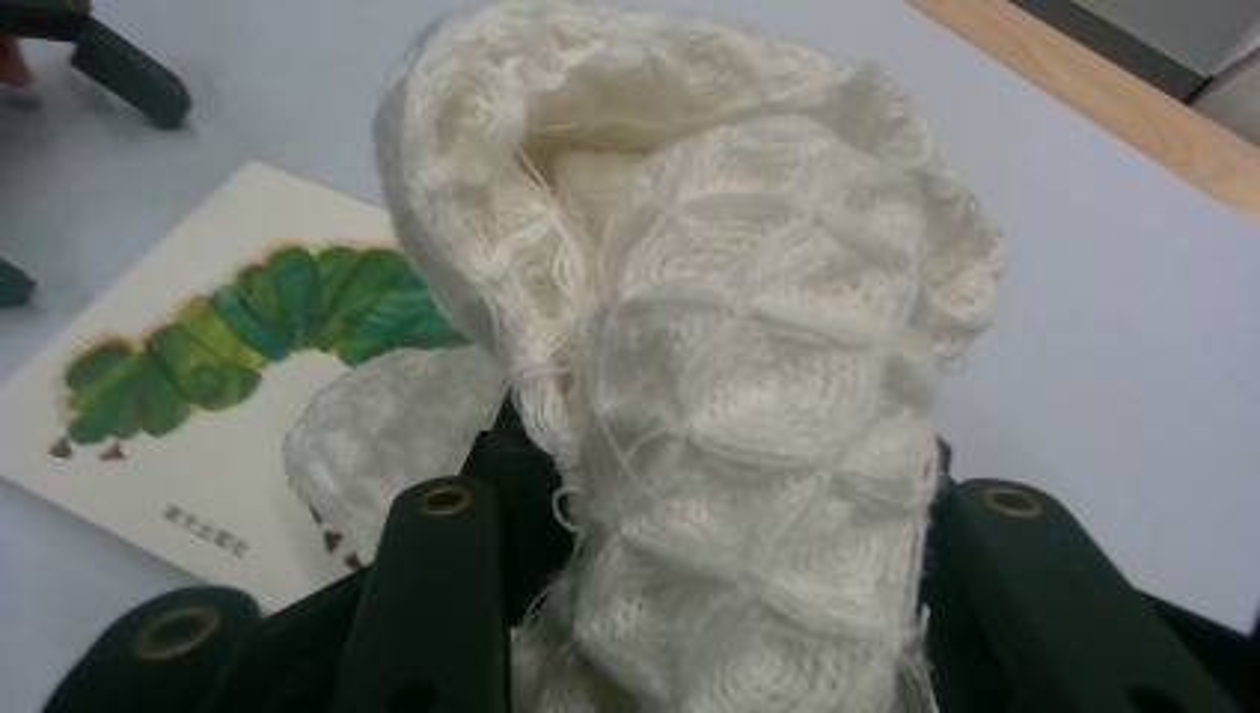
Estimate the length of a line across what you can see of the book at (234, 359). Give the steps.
Real span ≈ 12.9 cm
Endpoints: (144, 547), (317, 188)
Span in the image = sqrt((317 - 144)^2 + (547 - 188)^2) = 399 px
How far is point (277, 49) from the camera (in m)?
0.30
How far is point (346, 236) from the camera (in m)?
0.22
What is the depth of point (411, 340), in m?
0.20
